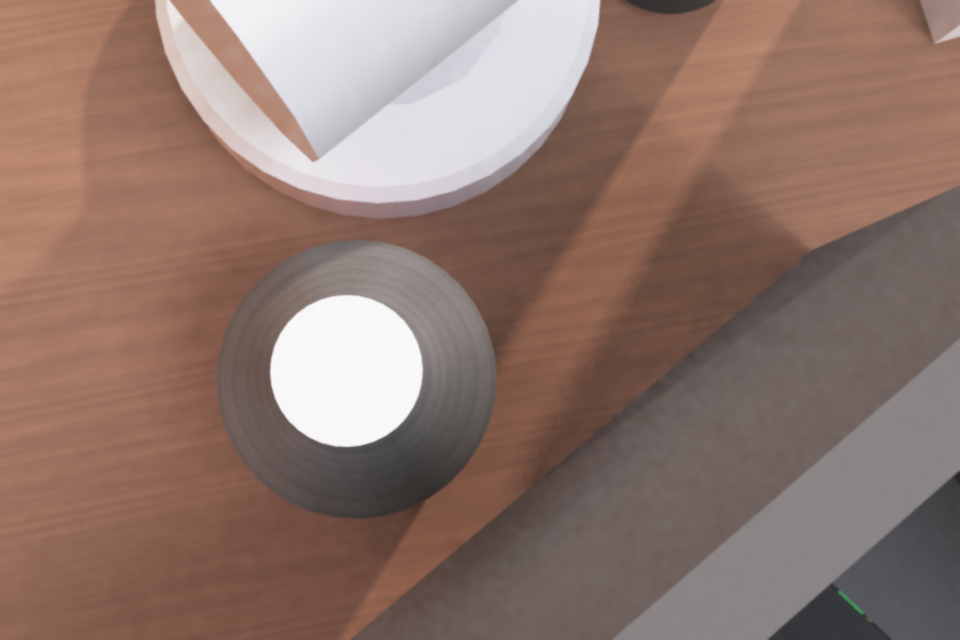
From the lens, the bottle at column 356, row 379 is about twenty-four centimetres away.
Measured in 3D, the distance from the surface at column 569, row 523 to the bottle at column 356, row 379 is six centimetres.
The camera depth at the surface at column 440, row 442 is twenty-seven centimetres.
The distance of the surface at column 440, row 442 from the surface at column 643, row 405 is about ten centimetres.
The surface at column 356, row 118 lies at a distance from the surface at column 724, row 382 of about ten centimetres.
From the lens, the surface at column 29, row 254 is about thirty-eight centimetres away.
The estimated depth of the surface at column 356, row 118 from the camera is twenty-six centimetres.
The camera is separated from the surface at column 569, row 523 by twenty-six centimetres.
